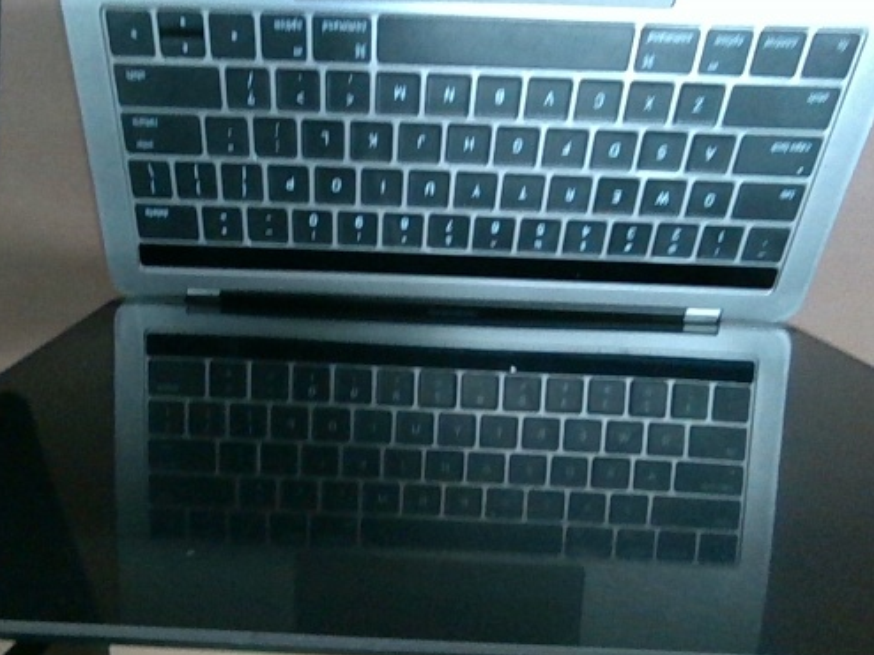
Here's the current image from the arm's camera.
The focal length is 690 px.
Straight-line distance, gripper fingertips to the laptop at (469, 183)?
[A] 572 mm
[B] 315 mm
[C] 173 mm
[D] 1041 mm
[C]
